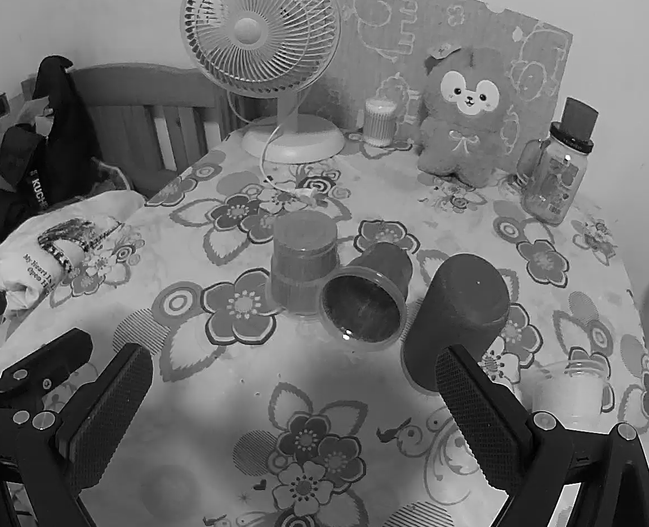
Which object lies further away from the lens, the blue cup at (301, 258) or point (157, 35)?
Point (157, 35)
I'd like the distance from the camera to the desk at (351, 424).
Around 24.4 cm
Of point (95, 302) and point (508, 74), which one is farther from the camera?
Point (508, 74)
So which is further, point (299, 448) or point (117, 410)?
Point (299, 448)
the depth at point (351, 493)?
Around 20.4 cm
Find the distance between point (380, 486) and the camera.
Around 20.8 cm
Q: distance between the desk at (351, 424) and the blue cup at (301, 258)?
Around 13.7 cm
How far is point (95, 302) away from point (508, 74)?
Around 66.8 cm
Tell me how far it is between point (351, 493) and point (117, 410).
Around 19.4 cm
